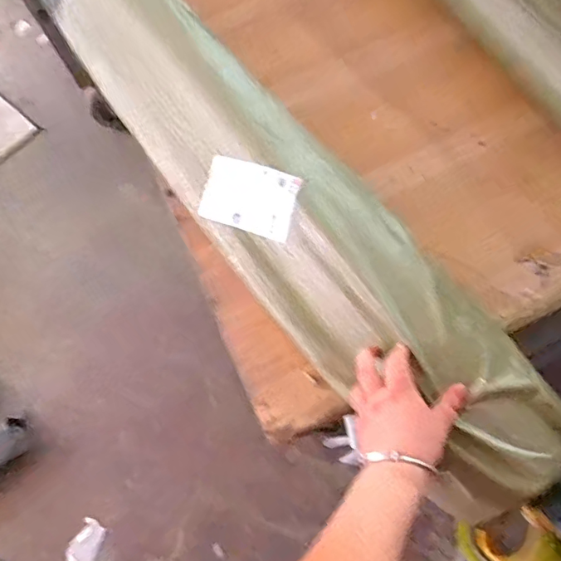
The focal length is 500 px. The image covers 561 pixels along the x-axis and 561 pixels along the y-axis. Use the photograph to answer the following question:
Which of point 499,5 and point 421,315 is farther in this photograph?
point 499,5

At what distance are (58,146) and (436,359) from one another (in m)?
1.706

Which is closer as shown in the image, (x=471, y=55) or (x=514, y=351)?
(x=514, y=351)

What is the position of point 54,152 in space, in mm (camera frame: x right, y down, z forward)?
(-764, -429, 1771)

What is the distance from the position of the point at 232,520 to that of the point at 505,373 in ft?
3.179

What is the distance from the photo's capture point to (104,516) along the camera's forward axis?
1254 mm

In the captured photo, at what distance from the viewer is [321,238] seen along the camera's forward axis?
1.755ft

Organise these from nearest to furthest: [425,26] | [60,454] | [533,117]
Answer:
[533,117] < [425,26] < [60,454]

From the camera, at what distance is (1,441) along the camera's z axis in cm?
135.1

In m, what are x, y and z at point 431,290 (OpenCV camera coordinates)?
(0.151, 0.011, 0.495)

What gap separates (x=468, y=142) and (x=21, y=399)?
4.270 feet

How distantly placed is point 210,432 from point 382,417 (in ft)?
3.053

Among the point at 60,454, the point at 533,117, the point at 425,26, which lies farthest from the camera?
the point at 60,454

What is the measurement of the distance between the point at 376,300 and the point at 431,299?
2.10 inches

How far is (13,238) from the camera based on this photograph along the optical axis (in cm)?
173.0

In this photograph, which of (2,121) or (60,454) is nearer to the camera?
(60,454)

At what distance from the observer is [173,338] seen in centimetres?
137.1

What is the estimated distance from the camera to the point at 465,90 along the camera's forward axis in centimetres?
67.5

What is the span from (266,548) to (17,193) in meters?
1.391

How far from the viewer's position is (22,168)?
5.711 ft

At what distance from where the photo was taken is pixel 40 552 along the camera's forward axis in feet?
4.042

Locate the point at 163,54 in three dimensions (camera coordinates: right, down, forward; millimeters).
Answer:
(-154, -297, 693)

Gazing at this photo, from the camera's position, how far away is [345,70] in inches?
30.59
